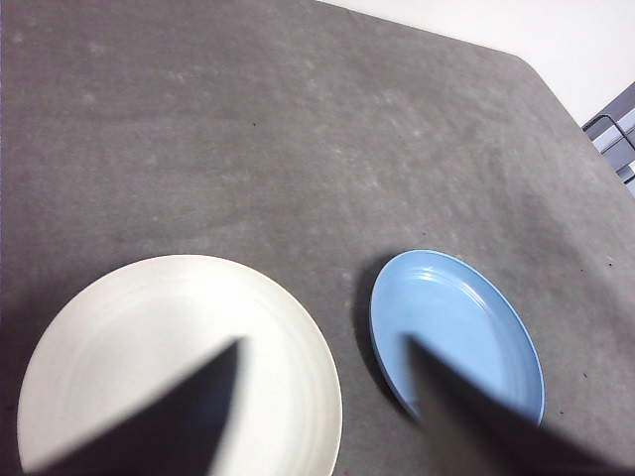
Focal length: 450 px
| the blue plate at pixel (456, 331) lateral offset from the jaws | Right by 134 mm. |
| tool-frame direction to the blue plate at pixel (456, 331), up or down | Down. |
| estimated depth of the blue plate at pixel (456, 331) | 462 mm. |
